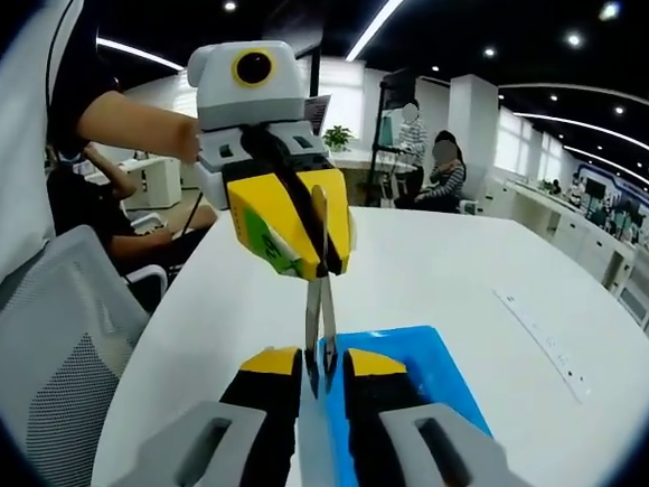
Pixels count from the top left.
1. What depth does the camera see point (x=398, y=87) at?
1459 mm
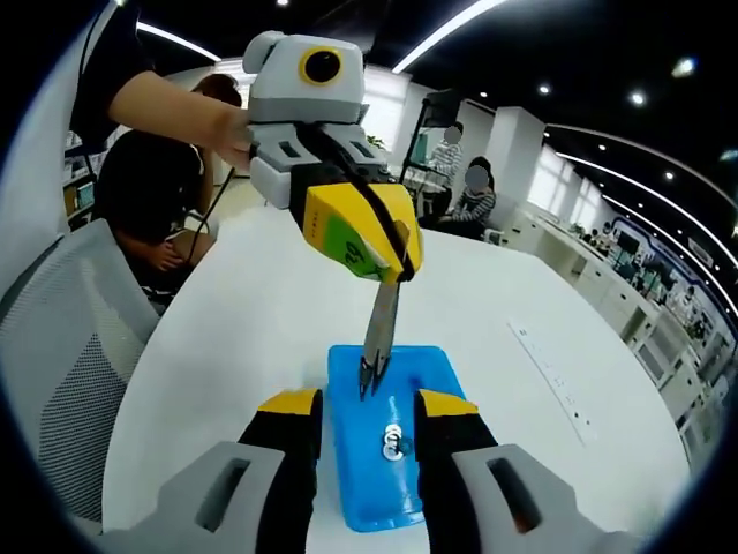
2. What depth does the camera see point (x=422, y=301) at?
407 mm
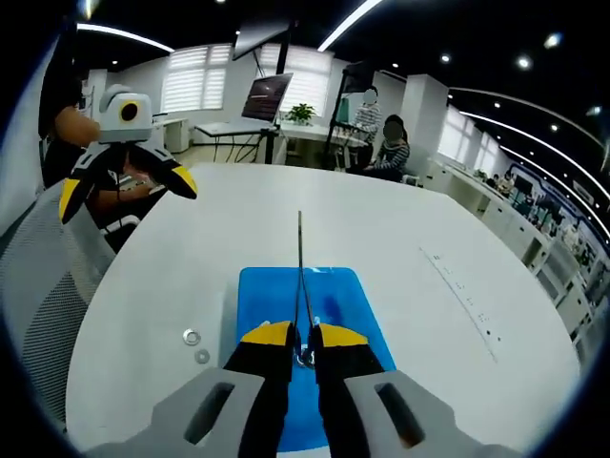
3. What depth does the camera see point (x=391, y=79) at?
3343 mm
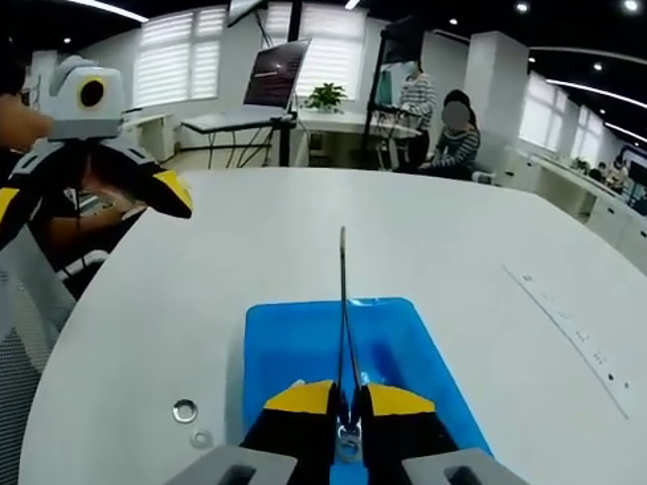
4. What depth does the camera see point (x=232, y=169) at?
650 mm
